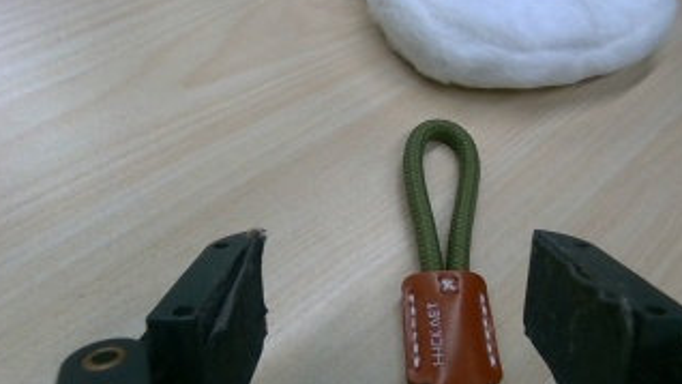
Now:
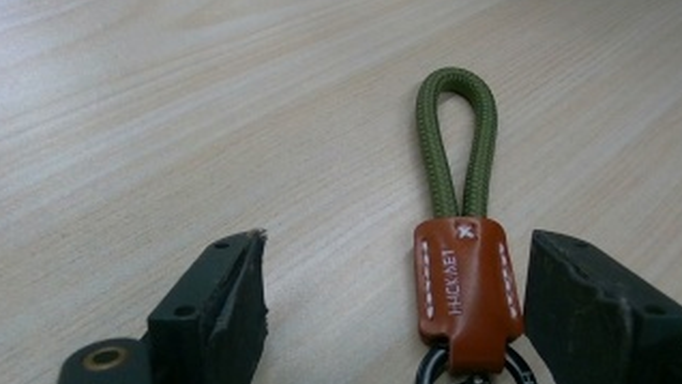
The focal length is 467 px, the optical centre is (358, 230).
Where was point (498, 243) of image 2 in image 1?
[479, 294]
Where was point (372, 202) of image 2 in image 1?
[363, 254]
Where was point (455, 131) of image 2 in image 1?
[441, 181]
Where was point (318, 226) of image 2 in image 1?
[314, 279]
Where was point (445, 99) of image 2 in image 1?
[431, 149]
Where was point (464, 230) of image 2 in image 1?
[447, 283]
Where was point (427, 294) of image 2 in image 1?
[414, 345]
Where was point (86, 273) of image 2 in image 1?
[103, 332]
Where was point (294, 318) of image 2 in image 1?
[293, 369]
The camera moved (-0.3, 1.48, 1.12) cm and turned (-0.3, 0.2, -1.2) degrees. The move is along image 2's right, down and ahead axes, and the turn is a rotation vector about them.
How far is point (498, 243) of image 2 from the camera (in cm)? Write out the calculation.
In image 1: (479, 294)
Lens distortion: small
With the camera's turn undone = (479, 294) rotated by (0.3, -0.2, 1.2) degrees = (476, 294)
Parallax in y = 294 - 243 = 51 px
Pixels from centre = 294 - 230 = 64 px
Depth = (focal length * move down - pixels from centre * move ahead) / parallax = (467 * 1.48 - 64 * 1.12) / 51 = (691.16 - 71.68) / 51 = 619.48 / 51 = 12.1 cm
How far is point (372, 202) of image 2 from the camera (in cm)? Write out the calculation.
In image 1: (363, 254)
Lens distortion: small
With the camera's turn undone = (363, 254) rotated by (0.3, -0.2, 1.2) degrees = (361, 252)
Parallax in y = 252 - 202 = 50 px
Pixels from centre = 252 - 230 = 22 px
Depth = (focal length * move down - pixels from centre * move ahead) / parallax = (467 * 1.48 - 22 * 1.12) / 50 = (691.16 - 24.64) / 50 = 666.52 / 50 = 13.3 cm
